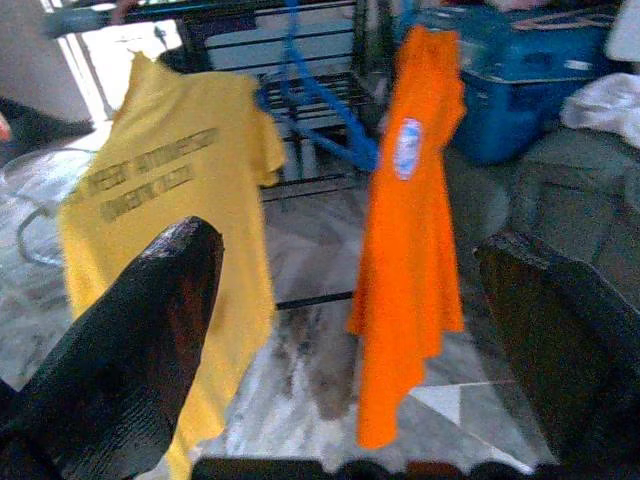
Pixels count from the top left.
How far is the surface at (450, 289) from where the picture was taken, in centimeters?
About 76.6 cm.
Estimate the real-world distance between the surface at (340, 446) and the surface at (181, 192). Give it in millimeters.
roughly 615 mm
